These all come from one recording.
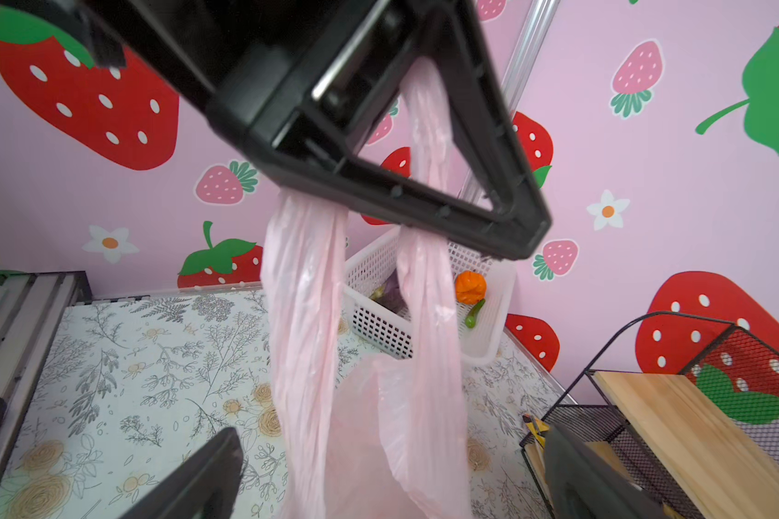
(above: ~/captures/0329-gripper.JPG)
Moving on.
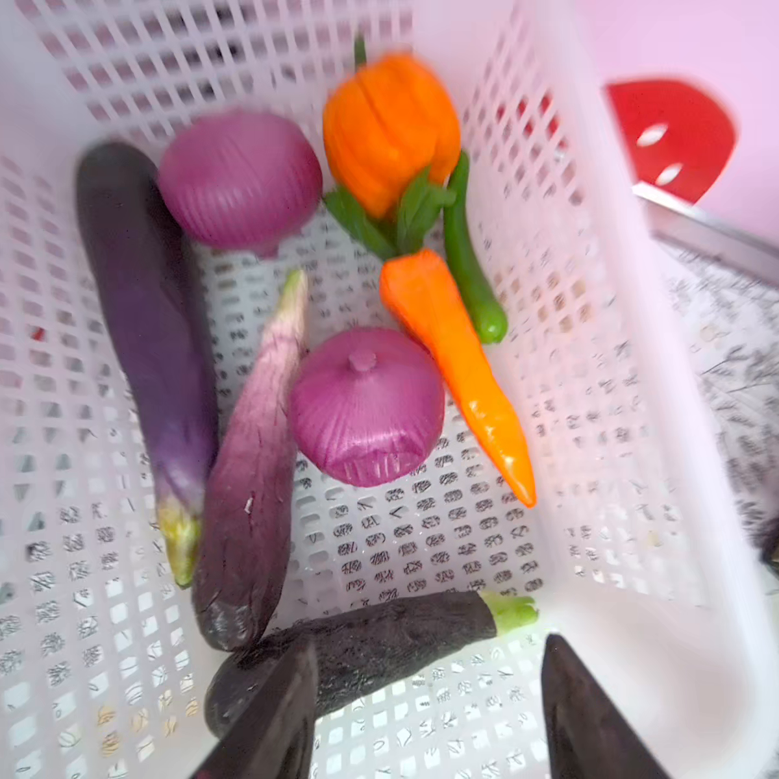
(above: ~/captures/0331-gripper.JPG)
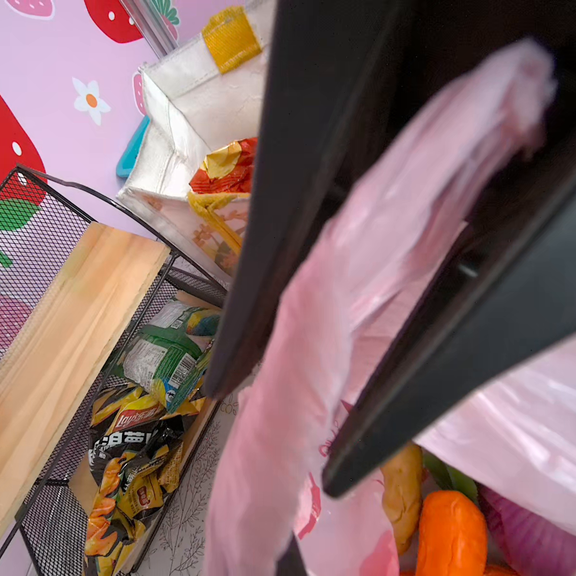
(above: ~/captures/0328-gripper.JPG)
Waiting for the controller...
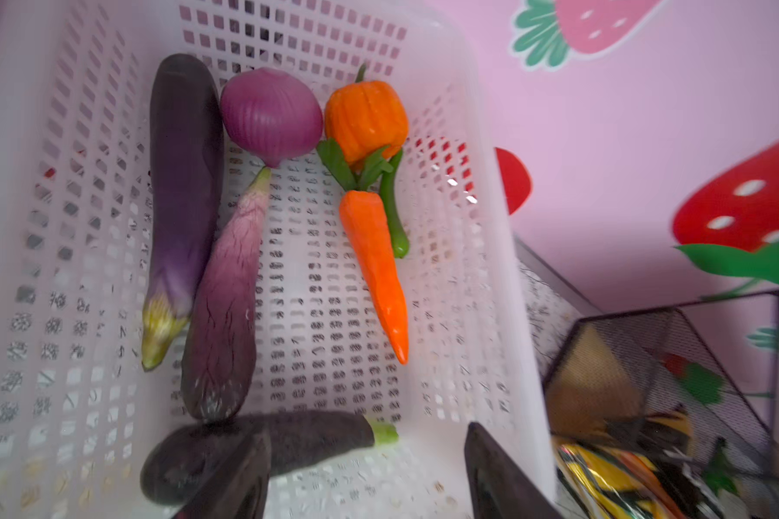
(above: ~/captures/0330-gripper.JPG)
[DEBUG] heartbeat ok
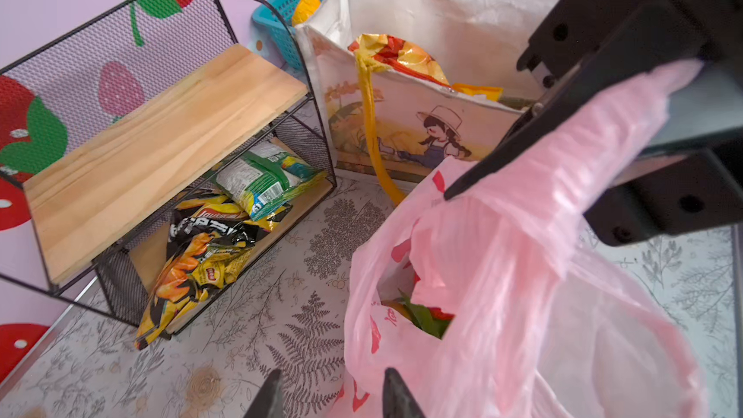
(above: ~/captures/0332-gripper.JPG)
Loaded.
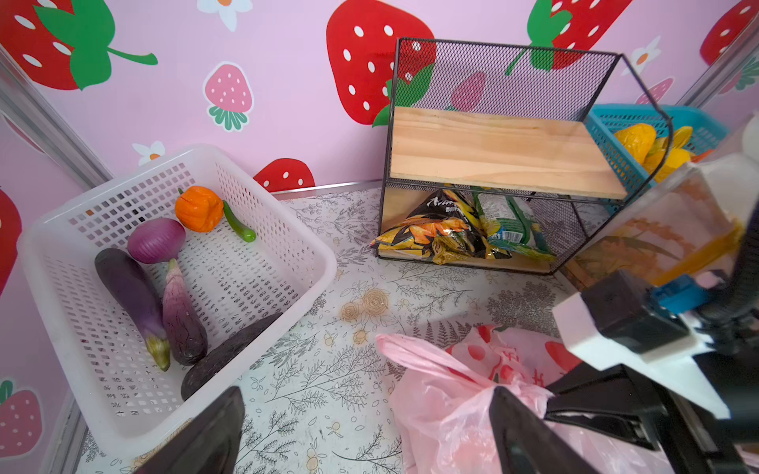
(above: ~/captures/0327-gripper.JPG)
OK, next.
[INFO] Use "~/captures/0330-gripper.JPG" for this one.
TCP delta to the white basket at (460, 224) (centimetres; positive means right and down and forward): [7, -2, 15]
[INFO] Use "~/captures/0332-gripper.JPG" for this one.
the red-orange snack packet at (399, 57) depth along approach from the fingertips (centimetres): 30
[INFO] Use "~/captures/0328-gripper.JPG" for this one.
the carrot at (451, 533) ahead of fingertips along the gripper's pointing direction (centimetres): 7
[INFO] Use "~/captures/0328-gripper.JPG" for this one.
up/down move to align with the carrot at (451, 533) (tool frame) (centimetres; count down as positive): 14
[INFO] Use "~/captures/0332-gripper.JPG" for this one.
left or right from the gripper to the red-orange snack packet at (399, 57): right
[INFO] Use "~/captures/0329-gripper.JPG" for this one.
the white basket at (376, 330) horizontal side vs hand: left
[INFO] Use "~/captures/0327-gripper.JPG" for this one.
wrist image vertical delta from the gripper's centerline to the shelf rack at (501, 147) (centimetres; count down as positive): -4
